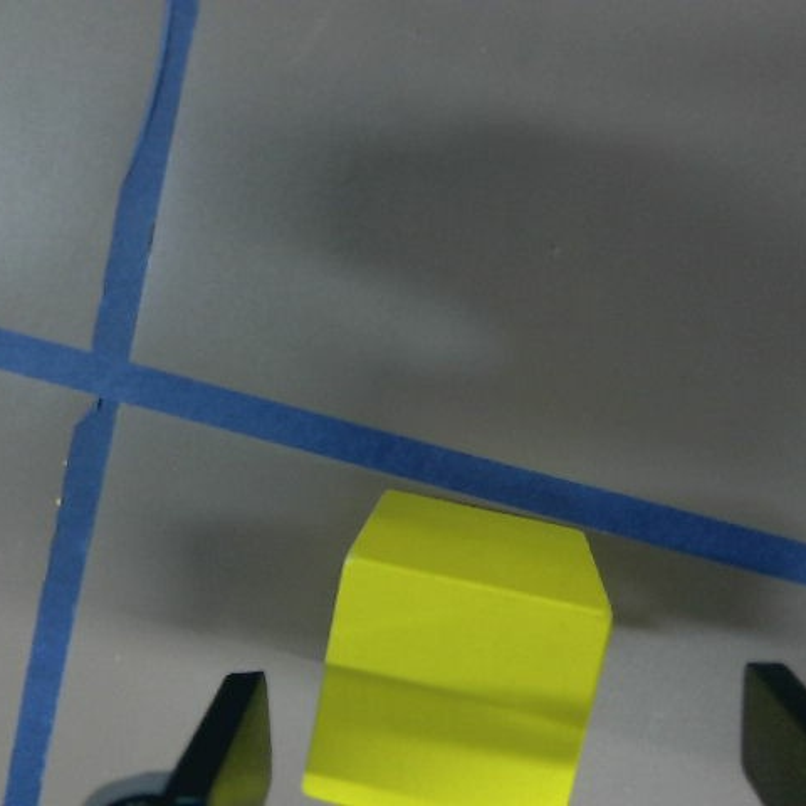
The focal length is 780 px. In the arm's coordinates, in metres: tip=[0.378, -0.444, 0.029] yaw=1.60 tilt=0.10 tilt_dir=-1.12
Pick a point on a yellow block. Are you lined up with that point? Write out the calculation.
Yellow block: pixel (460, 664)
Where the gripper would land: (499, 684)
Error right in the picture ≈ -0.007 m
Error up in the picture ≈ 0.014 m
Picture right, in the arm's axes = (cos(yaw), sin(yaw)) = (cos(1.60), sin(1.60)) = (-0.029, 1.000)
Picture up, in the arm's axes = (-sin(yaw), cos(yaw)) = (-1.000, -0.029)
Move = error right × picture right + error up × picture up = -0.007 × (-0.029, 1.000) + 0.014 × (-1.000, -0.029) = (-0.014, -0.007) m
Target = tip + move = (0.378, -0.444) + (-0.014, -0.007) = (0.364, -0.451) m
Length of the move = √((-0.014)² + (-0.007)²) = 0.016 m
Lined up (within 0.02 m)? 0.016 < 0.02, so yes
